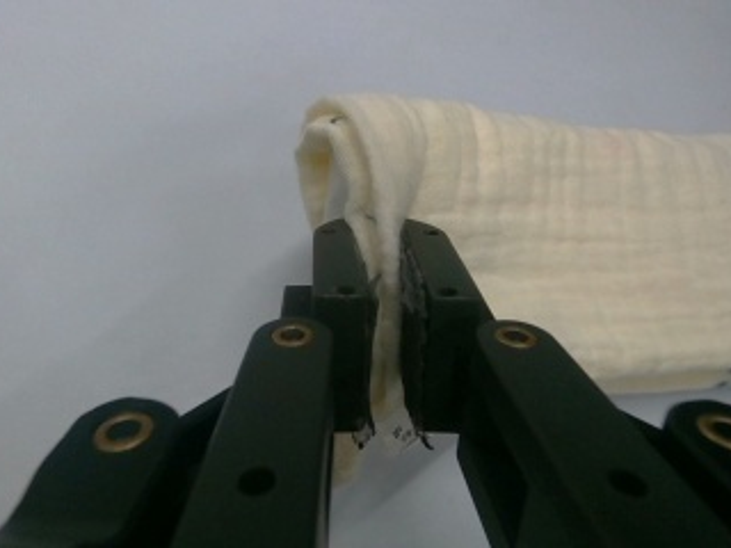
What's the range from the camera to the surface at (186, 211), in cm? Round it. Approx. 14 cm
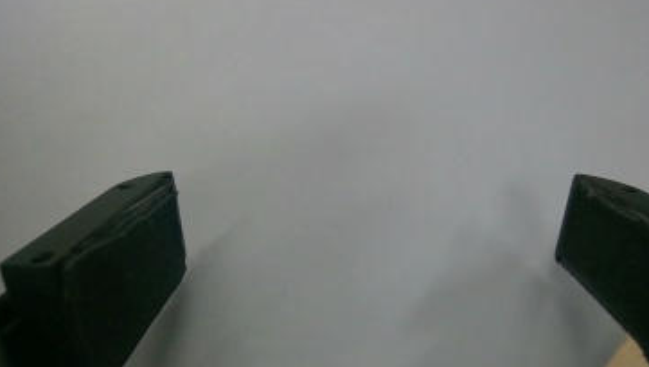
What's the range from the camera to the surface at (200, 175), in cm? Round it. Approx. 12 cm
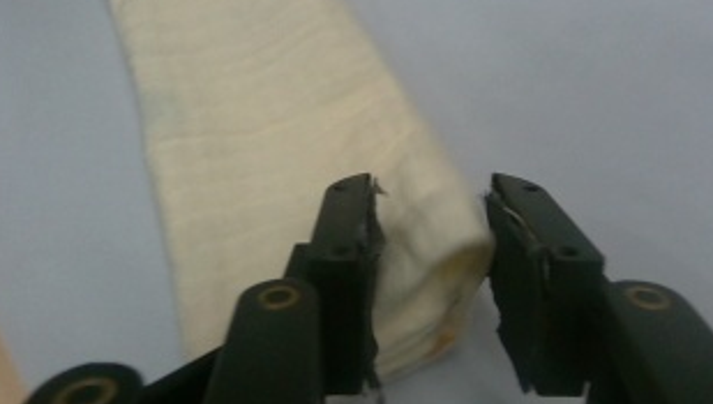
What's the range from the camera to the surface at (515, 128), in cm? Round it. Approx. 15 cm
